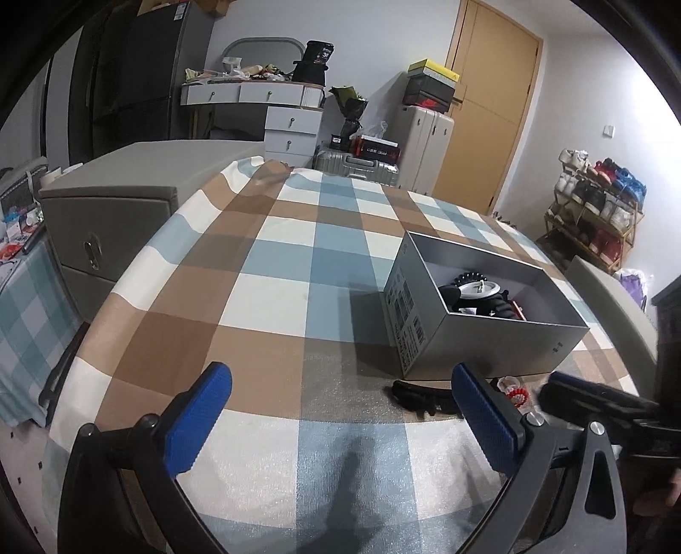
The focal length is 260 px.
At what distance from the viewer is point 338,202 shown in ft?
1.32

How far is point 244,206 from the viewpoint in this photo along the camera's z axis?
1.081 ft

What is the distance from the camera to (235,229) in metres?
0.28

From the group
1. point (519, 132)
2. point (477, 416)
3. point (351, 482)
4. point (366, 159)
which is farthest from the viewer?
point (519, 132)

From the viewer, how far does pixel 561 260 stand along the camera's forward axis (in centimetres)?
119.6

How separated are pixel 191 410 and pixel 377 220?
354mm

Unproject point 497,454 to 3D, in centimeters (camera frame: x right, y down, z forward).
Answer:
(5.1, 5.3, 6.2)

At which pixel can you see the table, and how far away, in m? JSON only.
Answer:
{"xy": [272, 298], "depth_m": 0.206}

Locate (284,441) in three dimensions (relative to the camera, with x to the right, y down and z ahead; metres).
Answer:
(-0.031, 0.080, 0.122)

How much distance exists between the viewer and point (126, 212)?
25.0 cm

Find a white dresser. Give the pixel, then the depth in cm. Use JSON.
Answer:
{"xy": [272, 106], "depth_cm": 125.8}

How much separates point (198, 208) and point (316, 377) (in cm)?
24.8

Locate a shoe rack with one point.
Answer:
[596, 204]

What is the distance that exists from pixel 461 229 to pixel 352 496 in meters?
0.46

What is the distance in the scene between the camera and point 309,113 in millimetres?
1320

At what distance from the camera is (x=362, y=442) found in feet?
0.42

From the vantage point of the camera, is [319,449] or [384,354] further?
[384,354]

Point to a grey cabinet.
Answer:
(111, 212)

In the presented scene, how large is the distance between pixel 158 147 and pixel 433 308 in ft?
2.08

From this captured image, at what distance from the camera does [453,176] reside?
2.03m

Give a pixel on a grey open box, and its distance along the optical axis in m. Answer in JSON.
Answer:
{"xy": [489, 341], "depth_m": 0.148}

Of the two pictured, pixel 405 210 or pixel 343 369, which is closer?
pixel 343 369
